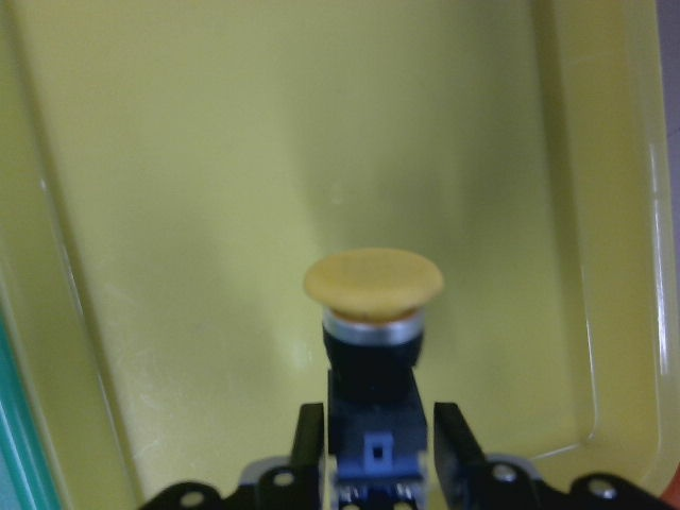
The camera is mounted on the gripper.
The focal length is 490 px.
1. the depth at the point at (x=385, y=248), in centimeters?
21 centimeters
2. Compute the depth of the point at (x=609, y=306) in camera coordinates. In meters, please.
0.22 meters
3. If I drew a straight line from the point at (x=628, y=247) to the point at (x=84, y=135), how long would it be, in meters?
0.23 meters
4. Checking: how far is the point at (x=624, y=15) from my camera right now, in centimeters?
19 centimeters
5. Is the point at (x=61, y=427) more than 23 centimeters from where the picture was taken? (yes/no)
no
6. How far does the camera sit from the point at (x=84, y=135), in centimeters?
19 centimeters
